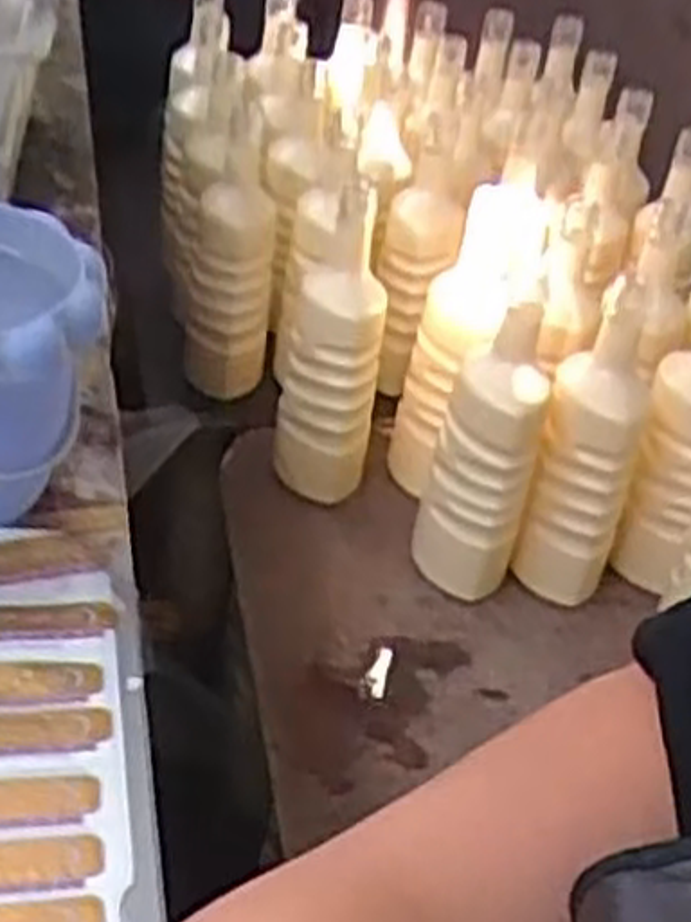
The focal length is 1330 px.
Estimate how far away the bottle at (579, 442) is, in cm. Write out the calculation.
Opposite edges: (630, 279), (556, 605)
Real size: about 26.1 cm
Apparent size = sqrt((630 - 556)^2 + (605 - 279)^2) = 334 px
Distance from the camera = focal length * real size / apparent size = 1330 * 26.1 / 334 = 103.9 cm
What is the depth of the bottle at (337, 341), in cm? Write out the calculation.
Opposite edges: (356, 177), (312, 503)
Real size: about 26.2 cm
Apparent size = sqrt((356 - 312)^2 + (503 - 177)^2) = 329 px
Distance from the camera = focal length * real size / apparent size = 1330 * 26.2 / 329 = 105.9 cm
